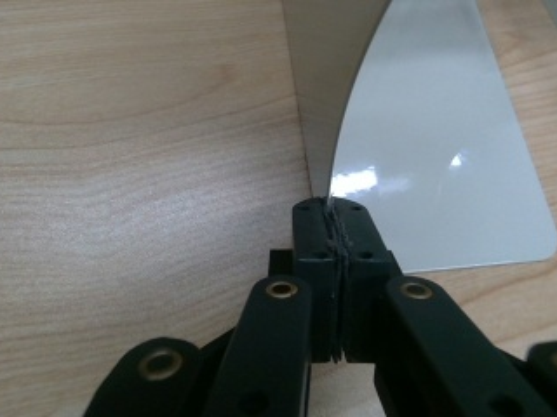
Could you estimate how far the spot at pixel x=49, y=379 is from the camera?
9.5 centimetres
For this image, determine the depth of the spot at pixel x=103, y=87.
12.6 centimetres
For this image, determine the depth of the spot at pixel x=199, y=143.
12.3 centimetres
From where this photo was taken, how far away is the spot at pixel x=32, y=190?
11.2 centimetres
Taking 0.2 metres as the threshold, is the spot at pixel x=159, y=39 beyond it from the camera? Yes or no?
no
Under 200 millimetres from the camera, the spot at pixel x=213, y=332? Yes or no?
yes
